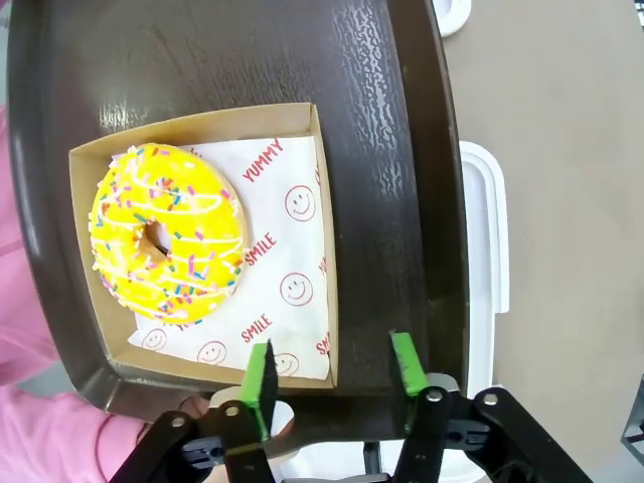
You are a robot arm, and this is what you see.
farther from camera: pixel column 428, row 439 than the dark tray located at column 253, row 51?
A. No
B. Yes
A.
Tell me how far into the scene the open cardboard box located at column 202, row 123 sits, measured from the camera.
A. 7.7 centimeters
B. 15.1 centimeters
B.
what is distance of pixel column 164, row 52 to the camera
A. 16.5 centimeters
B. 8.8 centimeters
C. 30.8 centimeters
A.
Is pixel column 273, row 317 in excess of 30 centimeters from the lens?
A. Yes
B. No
B.
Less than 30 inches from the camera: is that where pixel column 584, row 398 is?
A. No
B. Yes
B.
